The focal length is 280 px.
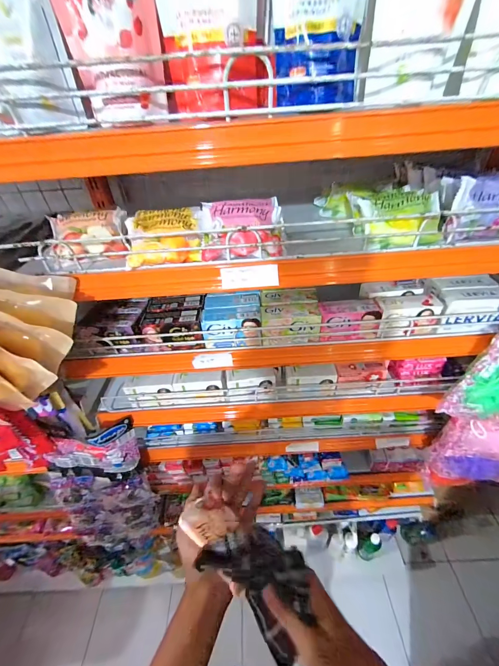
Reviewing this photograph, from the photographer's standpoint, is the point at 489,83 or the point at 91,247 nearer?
the point at 489,83

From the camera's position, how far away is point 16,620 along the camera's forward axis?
48.61 inches

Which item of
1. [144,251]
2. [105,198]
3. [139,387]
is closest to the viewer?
[144,251]

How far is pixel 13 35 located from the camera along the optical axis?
0.23 m

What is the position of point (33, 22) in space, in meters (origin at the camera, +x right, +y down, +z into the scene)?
(-0.180, -0.258, 0.234)

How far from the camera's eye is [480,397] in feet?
1.46

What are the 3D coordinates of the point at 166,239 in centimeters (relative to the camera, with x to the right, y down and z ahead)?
(-10.4, -11.6, 35.0)

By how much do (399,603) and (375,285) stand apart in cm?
129.6

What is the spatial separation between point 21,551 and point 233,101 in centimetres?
178.8

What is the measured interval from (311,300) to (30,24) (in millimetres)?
410

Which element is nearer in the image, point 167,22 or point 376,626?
point 167,22

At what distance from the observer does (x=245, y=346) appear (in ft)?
1.51

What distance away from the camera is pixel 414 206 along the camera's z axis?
0.36m

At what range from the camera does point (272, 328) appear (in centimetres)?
43.4

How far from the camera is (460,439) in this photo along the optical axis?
52.5 cm

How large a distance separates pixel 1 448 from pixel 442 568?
158.9 centimetres

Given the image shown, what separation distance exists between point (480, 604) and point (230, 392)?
139.2 cm

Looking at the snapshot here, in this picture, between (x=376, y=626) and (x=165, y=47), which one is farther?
(x=376, y=626)

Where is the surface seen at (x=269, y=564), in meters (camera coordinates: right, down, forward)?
(0.019, 0.220, 0.267)

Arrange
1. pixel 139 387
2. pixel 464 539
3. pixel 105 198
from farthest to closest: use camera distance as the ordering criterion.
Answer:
1. pixel 464 539
2. pixel 105 198
3. pixel 139 387

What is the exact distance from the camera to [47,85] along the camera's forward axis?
10.08 inches

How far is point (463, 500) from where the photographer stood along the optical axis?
3.995ft

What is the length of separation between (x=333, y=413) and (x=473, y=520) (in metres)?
1.12
